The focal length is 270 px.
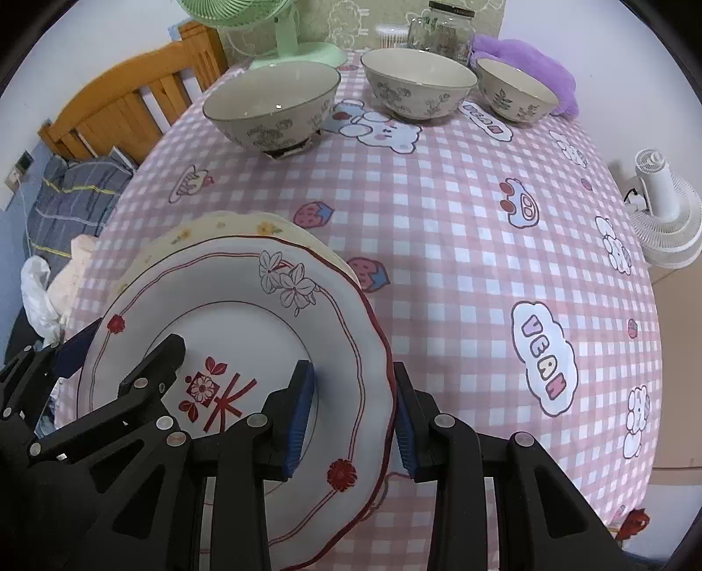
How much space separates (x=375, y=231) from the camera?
0.664 ft

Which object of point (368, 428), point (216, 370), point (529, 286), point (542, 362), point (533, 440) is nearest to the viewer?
point (533, 440)

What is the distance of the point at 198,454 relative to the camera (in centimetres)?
6.3

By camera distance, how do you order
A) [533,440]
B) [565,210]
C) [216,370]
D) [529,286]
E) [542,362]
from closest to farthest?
[533,440]
[216,370]
[542,362]
[529,286]
[565,210]

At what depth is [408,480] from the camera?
0.470 ft

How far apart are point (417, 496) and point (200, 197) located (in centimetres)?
30.8

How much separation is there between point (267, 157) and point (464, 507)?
0.957 ft

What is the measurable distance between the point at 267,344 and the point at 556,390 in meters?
0.211

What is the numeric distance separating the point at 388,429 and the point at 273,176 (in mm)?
227

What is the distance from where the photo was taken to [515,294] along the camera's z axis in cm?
18.4

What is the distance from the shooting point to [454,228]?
20.4 centimetres

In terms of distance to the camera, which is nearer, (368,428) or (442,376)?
(368,428)

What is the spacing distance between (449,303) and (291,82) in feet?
0.861

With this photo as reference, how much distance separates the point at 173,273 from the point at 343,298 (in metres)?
0.105

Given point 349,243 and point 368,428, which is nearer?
point 368,428

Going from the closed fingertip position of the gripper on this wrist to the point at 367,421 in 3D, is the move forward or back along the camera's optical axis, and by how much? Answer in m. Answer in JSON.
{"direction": "back", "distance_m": 0.030}

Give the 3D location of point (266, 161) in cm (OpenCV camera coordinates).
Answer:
(-8.2, -13.8, 23.4)

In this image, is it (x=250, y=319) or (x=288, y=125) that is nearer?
(x=250, y=319)

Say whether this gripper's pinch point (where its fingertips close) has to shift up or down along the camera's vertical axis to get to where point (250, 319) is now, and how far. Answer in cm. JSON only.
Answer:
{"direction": "up", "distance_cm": 2.7}

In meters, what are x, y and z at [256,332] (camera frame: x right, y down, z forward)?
(-0.050, 0.016, 0.138)

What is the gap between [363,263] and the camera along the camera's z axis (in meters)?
0.193

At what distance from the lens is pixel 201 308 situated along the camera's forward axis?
0.143 meters

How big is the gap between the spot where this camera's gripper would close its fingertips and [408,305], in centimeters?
7.4

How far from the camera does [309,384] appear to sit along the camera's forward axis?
0.358 ft

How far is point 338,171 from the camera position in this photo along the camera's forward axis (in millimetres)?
225

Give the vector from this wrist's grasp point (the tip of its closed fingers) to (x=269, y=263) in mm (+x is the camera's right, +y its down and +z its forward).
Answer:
(-44, -57, 10)

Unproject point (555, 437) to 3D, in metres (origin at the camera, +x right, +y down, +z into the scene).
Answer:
(0.161, 0.106, 0.144)
